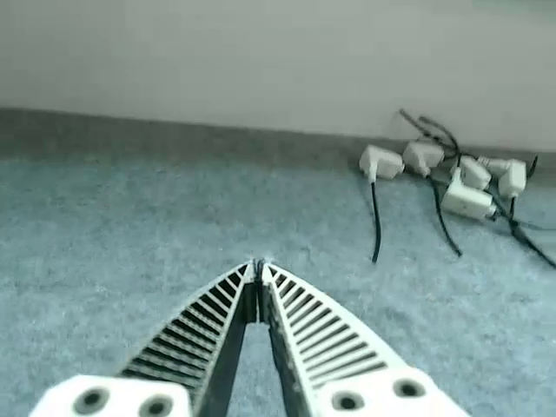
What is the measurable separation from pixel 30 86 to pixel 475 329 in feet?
1.887

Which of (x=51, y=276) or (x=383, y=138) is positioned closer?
(x=51, y=276)

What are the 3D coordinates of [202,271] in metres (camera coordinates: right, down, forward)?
(-0.065, 0.054, 0.341)

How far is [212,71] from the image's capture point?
507 mm

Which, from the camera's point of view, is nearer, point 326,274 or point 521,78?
point 326,274

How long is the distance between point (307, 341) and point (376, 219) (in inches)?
13.73

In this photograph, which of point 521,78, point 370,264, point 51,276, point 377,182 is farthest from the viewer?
point 521,78

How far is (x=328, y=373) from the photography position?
0.080 meters

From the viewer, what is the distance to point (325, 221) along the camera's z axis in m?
0.410

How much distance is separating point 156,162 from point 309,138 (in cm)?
20.0

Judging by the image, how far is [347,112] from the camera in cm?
56.6

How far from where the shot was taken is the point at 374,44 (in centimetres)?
49.9

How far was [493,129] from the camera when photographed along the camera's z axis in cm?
60.9

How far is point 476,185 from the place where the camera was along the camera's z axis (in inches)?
19.30

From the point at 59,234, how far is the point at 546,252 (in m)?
0.491

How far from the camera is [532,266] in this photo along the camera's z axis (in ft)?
1.334

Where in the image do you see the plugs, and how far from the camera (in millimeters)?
[466, 201], 459 millimeters

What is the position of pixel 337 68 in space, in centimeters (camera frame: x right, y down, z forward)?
(7.8, -18.6, 51.7)
